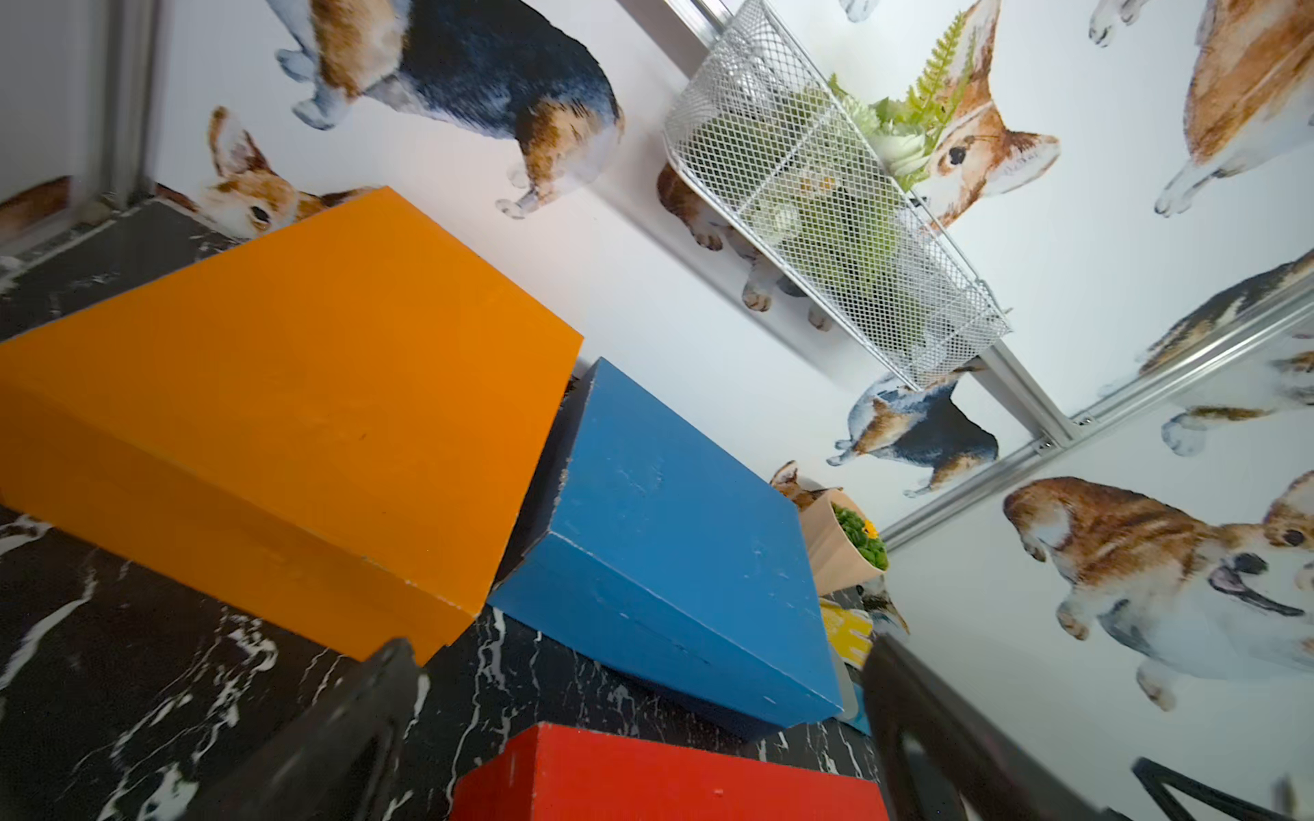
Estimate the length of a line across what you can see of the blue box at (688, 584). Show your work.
Physical size ≈ 25.5 cm
Edge pixels: (640, 678), (748, 469)
Size in the image = √((748 - 640)² + (678 - 469)²) = 235 px
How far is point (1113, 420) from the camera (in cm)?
71.5
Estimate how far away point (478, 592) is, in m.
0.275
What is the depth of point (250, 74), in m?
0.399
